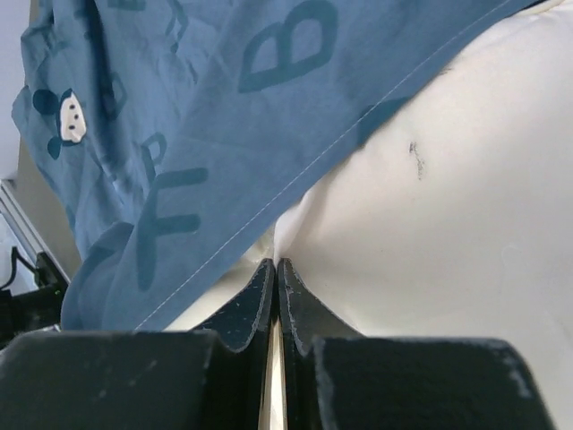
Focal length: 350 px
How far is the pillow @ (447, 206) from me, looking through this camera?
around 0.175 metres
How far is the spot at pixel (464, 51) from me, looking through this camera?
around 0.167 metres
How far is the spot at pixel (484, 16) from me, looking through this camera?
around 0.161 metres
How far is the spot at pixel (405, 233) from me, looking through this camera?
around 0.186 metres
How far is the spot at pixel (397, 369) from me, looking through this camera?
around 0.032 metres
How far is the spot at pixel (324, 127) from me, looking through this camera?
around 0.205 metres
